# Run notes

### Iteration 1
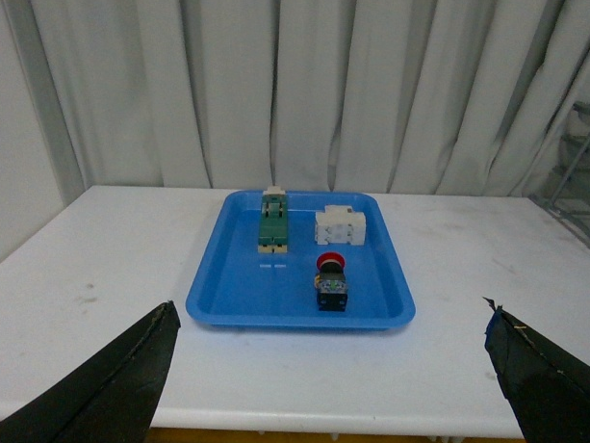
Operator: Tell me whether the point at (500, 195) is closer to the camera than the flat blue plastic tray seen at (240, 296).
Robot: No
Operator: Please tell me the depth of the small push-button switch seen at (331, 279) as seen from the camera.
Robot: Roughly 47.6 centimeters.
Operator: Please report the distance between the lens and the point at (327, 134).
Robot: Looks like 68.8 centimeters.

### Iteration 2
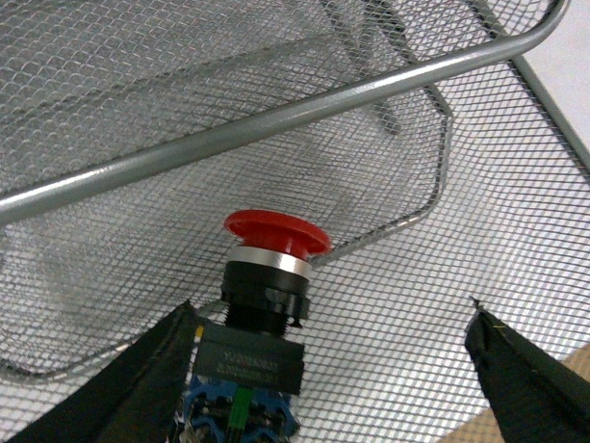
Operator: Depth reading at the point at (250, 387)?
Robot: Somewhere near 10.9 centimeters.
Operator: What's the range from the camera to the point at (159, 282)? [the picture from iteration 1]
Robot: The depth is 51.9 centimeters.
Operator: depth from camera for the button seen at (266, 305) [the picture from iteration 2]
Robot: The camera is 11.8 centimeters from the button seen at (266, 305).
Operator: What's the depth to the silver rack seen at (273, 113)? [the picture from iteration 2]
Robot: I'd say 12.6 centimeters.
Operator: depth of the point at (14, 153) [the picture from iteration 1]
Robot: I'd estimate 57.9 centimeters.
